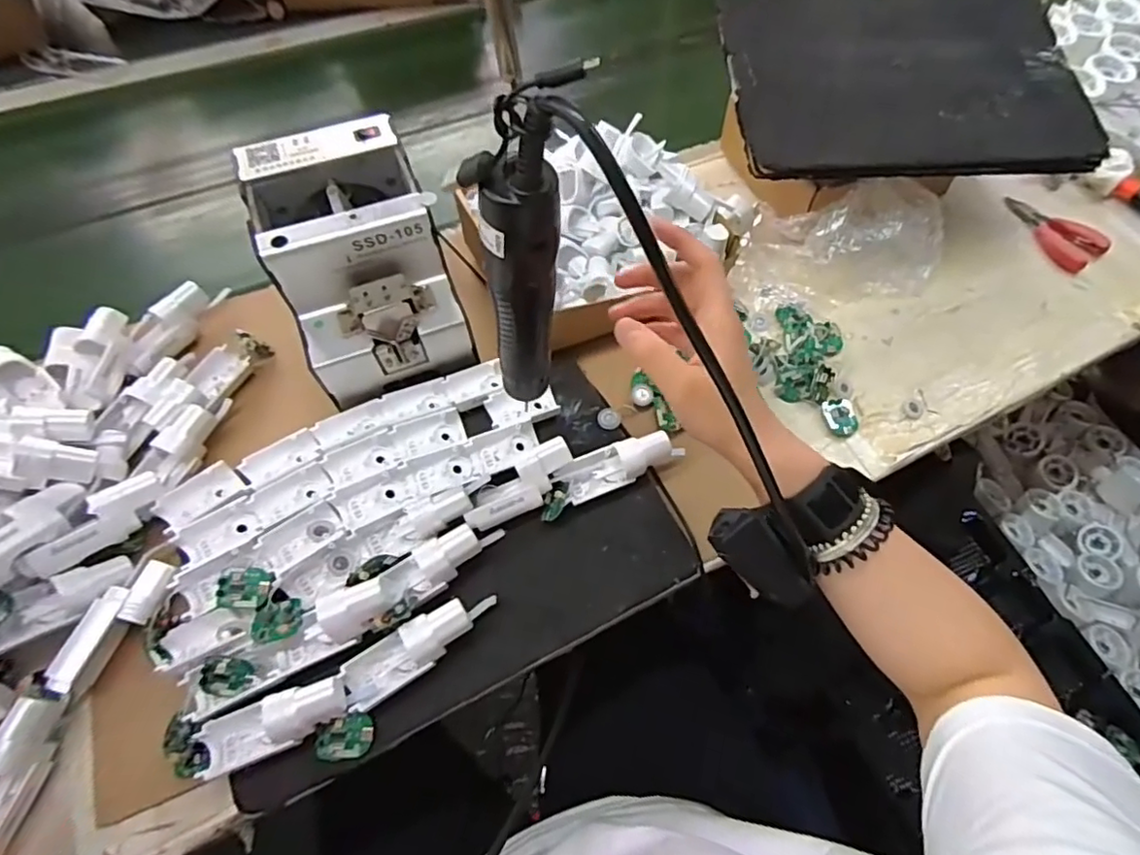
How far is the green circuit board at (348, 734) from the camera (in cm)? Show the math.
Endpoints: (316, 737), (374, 737)
Real span ≈ 3.9 cm
Span in pixels = 374 − 316 = 58 px
Focal length ≈ 610 px
Distance from the camera = focal length × real span ÷ span in pixels = 610 × 3.9 ÷ 58 = 41.0 cm
